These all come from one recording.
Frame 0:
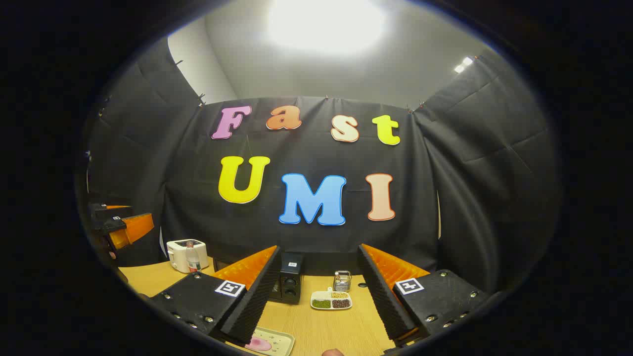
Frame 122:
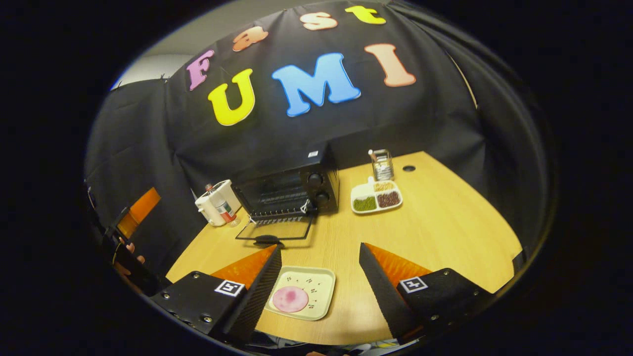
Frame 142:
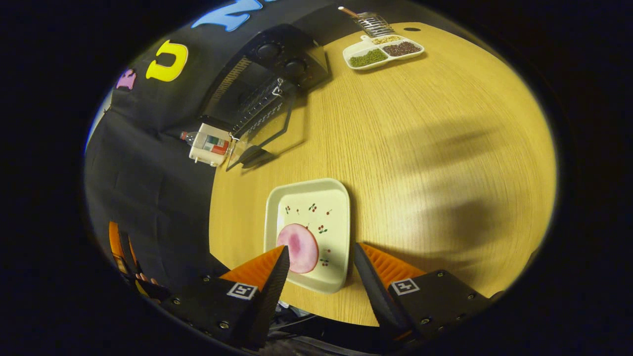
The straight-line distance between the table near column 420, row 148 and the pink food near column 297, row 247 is 7.8 inches.
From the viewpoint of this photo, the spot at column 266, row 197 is 11.4 inches away.
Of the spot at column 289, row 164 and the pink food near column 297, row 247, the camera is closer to the pink food near column 297, row 247.
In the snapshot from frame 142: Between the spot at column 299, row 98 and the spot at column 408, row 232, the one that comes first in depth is the spot at column 408, row 232.
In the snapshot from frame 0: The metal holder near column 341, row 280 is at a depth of 21.9 inches.
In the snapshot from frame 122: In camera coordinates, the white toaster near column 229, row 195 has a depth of 27.0 inches.
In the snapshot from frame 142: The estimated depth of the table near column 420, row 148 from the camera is 5.1 inches.
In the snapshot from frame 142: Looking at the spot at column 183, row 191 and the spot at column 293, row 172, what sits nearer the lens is the spot at column 293, row 172.
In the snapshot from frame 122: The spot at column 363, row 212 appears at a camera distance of 17.1 inches.
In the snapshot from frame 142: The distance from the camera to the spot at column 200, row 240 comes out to 29.1 inches.
